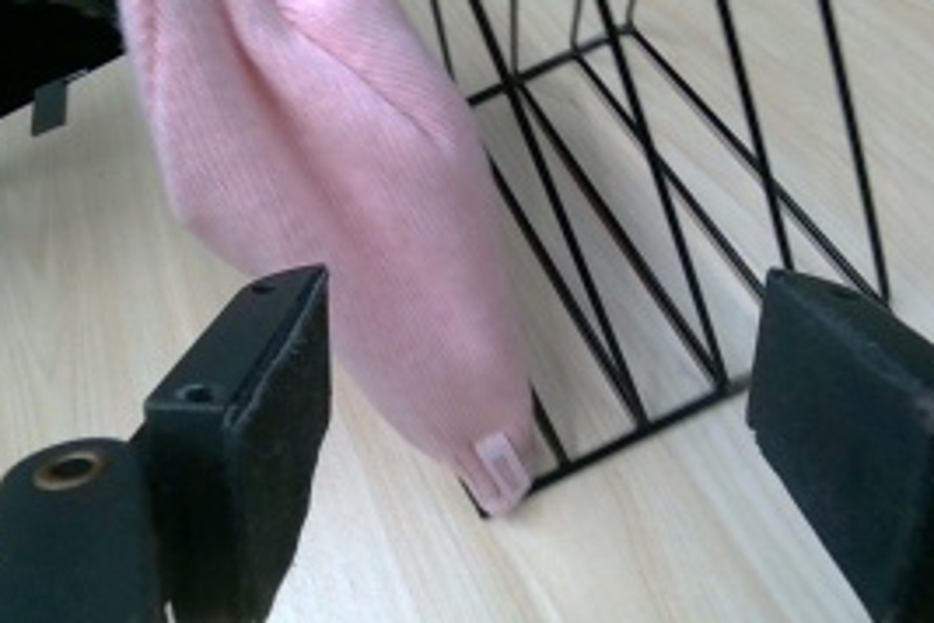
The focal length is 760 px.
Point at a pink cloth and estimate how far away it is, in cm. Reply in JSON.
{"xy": [313, 124], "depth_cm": 16.4}
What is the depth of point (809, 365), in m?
0.09
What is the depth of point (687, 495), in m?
0.25
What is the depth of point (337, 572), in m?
0.27
